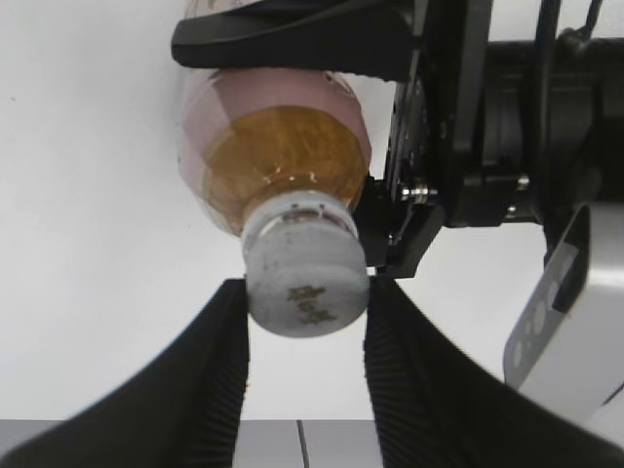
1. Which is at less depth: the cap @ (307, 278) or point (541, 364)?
the cap @ (307, 278)
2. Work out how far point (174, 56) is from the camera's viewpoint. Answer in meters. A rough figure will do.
0.14 m
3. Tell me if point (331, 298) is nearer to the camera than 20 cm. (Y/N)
Y
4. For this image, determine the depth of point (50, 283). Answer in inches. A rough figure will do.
14 in
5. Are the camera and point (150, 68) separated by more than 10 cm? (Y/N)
Y
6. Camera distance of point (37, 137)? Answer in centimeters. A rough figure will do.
30 cm
